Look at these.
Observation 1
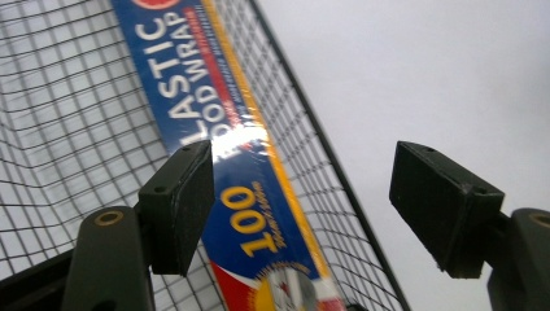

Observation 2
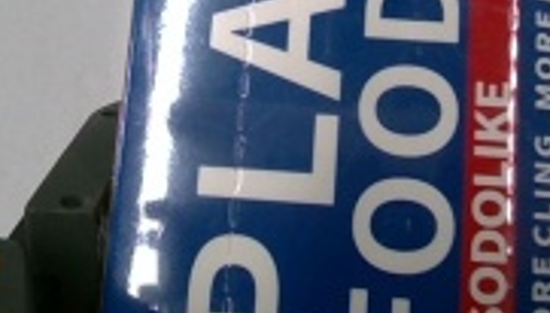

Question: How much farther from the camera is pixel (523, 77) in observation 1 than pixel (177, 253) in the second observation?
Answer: 0.194 m

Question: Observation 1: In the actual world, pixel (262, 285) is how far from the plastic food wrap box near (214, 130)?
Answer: 0.078 m

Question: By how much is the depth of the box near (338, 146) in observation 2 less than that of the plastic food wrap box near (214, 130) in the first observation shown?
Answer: 0.079 m

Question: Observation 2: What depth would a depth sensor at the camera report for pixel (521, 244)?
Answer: 0.061 m

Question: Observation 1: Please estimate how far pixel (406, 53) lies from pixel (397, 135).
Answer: 0.075 m

